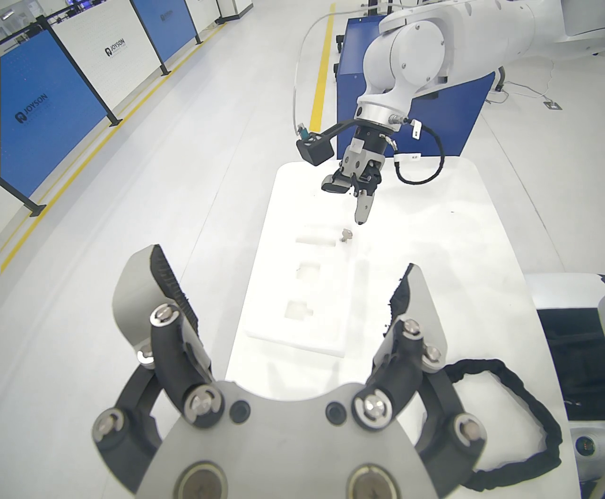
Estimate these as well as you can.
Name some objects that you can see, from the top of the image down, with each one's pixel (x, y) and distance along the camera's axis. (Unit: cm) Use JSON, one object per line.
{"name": "white partition panel", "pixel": [203, 12], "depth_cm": 405.1}
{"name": "blue partition panel", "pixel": [168, 23], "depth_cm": 330.4}
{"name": "white partition panel", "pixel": [108, 40], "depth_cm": 245.9}
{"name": "blue partition panel", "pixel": [453, 112], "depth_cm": 61.6}
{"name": "white foam tray", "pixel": [304, 303], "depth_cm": 46.3}

